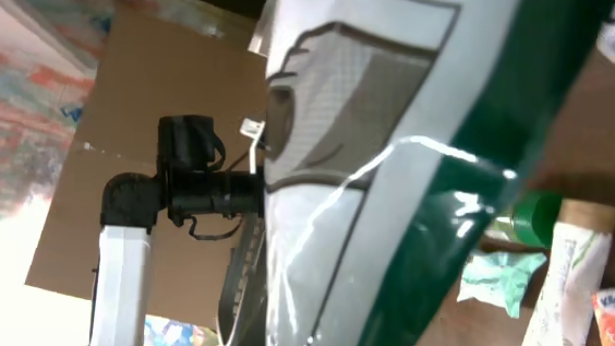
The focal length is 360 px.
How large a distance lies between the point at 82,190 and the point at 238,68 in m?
0.565

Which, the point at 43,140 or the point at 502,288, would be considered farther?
the point at 43,140

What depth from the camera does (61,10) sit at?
67.31 inches

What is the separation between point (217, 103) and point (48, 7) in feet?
4.352

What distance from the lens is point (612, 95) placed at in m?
0.417

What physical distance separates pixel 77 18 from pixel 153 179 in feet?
5.839

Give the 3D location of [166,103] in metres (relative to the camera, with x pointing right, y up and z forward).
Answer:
(-0.413, 0.204, 1.025)

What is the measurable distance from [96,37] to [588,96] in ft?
6.532

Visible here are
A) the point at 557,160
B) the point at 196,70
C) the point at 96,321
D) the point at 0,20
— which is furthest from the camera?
the point at 0,20

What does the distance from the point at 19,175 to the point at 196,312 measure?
4.647 feet

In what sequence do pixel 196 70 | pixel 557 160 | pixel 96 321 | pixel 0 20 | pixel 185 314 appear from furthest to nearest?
1. pixel 0 20
2. pixel 196 70
3. pixel 185 314
4. pixel 557 160
5. pixel 96 321

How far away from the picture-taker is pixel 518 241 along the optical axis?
16.67 inches

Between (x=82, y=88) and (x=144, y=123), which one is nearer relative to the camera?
(x=144, y=123)

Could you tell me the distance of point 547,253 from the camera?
1.397 feet

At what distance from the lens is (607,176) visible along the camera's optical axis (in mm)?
394

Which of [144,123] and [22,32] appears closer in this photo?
[144,123]

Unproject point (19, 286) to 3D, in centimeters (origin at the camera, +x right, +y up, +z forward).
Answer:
(-142.7, -56.1, 168.1)

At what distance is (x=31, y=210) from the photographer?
1.730m

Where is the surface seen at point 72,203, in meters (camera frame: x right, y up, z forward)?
(-0.636, -0.083, 0.932)

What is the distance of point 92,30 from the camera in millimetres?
1734

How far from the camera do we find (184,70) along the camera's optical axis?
1.051 meters

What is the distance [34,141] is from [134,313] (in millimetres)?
1826

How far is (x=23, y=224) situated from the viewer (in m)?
1.716
